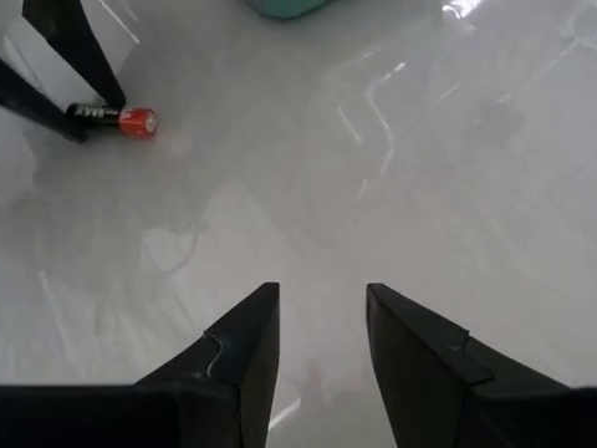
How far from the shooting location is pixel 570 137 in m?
0.18

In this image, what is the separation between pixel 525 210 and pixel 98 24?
28.2cm

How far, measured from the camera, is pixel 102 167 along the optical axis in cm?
21.4

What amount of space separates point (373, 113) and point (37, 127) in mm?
196

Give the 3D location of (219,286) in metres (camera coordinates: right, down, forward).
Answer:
(-0.035, 0.027, 0.176)

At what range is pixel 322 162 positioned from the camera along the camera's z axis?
19.6 cm

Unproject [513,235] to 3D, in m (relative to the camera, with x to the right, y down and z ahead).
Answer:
(0.088, 0.005, 0.168)

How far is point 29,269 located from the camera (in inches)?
7.58

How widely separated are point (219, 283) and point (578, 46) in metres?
0.21

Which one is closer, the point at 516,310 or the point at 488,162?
the point at 516,310

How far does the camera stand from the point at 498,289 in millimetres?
160

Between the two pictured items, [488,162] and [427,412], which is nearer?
[427,412]

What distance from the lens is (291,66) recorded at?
0.743ft

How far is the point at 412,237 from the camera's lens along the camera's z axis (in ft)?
0.57

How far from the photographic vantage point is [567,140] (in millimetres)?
183

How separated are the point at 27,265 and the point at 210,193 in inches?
3.84

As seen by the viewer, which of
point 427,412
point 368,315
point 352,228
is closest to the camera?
point 427,412

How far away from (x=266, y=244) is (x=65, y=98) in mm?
165

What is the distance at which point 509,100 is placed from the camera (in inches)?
7.75

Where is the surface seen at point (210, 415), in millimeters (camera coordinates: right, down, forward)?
(-9, 19, 40)

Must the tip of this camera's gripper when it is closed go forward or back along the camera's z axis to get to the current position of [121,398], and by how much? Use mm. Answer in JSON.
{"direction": "back", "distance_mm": 75}

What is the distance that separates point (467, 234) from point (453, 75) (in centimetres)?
8.9

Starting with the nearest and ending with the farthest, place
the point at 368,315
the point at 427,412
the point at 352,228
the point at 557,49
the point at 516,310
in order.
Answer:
the point at 427,412, the point at 368,315, the point at 516,310, the point at 352,228, the point at 557,49

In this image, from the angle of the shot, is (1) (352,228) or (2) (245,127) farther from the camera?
(2) (245,127)

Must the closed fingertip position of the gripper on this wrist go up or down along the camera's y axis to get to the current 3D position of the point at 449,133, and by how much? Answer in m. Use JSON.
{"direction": "up", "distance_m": 0.062}

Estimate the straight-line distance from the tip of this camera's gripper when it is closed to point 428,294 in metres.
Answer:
0.07

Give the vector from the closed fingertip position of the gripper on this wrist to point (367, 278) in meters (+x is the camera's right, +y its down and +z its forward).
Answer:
(0.022, 0.003, 0.059)
